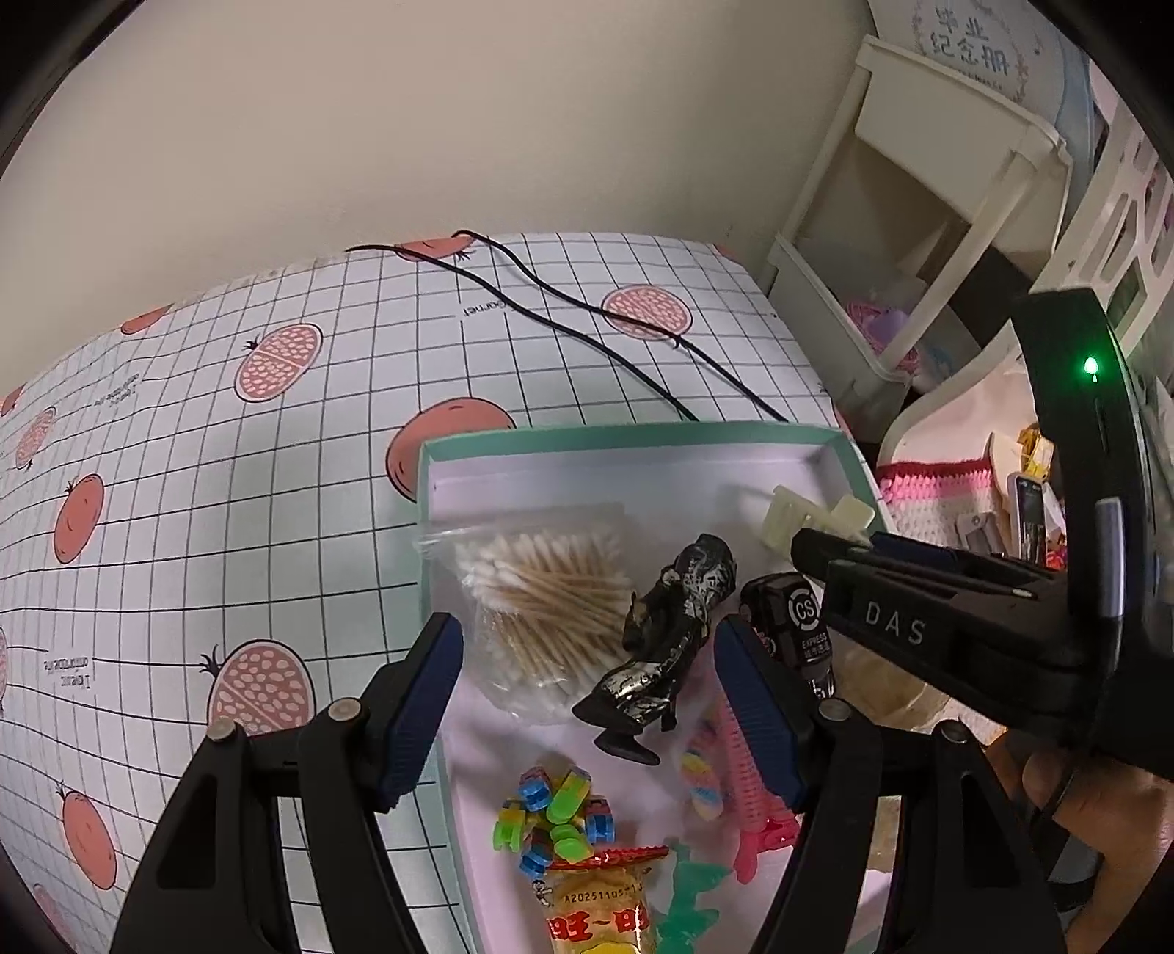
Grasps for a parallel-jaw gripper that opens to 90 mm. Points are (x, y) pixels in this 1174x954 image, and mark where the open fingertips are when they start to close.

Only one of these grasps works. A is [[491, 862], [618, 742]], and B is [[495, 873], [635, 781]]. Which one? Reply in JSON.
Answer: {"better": "B", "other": "blocked"}

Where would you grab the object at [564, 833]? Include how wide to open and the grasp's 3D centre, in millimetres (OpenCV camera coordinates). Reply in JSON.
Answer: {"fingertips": [[469, 838], [626, 781]], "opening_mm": 64, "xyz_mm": [-14, 114, 139]}

